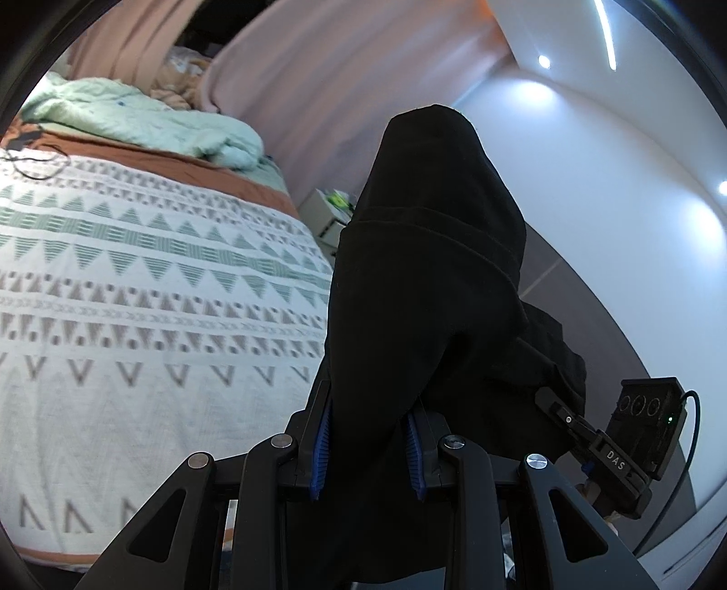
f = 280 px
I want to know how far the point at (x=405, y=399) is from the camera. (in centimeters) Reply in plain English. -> The depth of the point at (x=405, y=399) is 8.9 cm.
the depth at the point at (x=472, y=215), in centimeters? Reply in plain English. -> The point at (x=472, y=215) is at a depth of 9.3 cm.
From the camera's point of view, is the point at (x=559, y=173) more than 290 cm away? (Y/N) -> N
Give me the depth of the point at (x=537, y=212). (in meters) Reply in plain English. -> The distance from the camera to the point at (x=537, y=212) is 1.246 m.
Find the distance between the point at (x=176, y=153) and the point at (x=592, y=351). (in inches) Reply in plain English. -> The actual distance between the point at (x=176, y=153) and the point at (x=592, y=351) is close to 77.5 in.
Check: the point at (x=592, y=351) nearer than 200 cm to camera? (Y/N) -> Y
